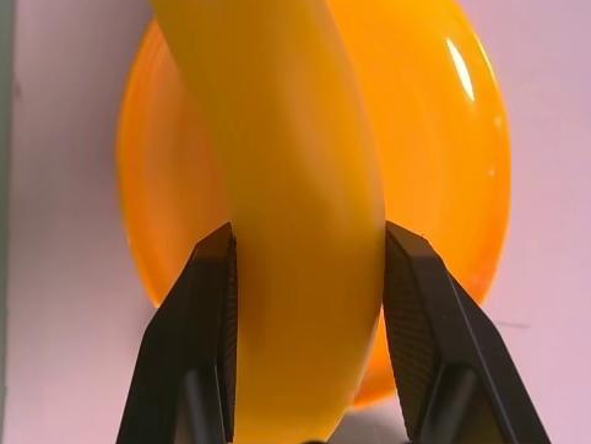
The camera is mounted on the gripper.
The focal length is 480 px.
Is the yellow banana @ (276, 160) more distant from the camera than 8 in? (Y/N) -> N
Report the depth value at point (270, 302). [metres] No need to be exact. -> The camera is 0.11 m from point (270, 302).
